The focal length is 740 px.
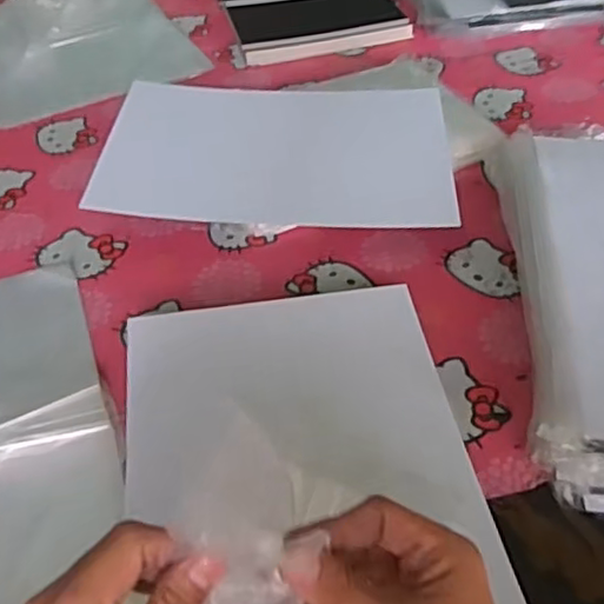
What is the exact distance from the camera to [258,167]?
84.6 centimetres

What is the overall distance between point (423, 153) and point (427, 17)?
1.216ft

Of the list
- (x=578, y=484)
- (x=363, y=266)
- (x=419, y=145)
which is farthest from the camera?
(x=419, y=145)

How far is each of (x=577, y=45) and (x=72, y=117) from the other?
746 mm

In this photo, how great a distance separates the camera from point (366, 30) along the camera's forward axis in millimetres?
1080

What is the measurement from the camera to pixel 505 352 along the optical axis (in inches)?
25.45

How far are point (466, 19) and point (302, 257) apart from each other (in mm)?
523

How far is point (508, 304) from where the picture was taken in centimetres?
68.8

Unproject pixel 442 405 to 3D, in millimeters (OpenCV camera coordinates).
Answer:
(110, 79, 595)

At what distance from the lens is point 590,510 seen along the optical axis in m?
0.55

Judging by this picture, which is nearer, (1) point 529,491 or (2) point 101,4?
(1) point 529,491

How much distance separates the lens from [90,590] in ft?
0.98

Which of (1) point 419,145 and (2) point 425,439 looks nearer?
(2) point 425,439

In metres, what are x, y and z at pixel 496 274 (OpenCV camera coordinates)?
(0.189, -0.029, 0.720)

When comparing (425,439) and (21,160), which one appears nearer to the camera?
(425,439)

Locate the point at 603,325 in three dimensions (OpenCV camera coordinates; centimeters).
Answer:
(23.9, 1.6, 59.3)

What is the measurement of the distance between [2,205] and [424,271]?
488 mm

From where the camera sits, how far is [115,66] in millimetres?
1072

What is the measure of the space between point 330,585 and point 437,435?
27.8 cm

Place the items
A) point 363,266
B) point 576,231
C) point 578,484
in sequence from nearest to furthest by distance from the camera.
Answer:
1. point 578,484
2. point 576,231
3. point 363,266

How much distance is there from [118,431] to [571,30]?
89.8 centimetres

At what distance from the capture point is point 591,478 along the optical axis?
0.54 m

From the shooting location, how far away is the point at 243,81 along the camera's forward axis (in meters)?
1.03
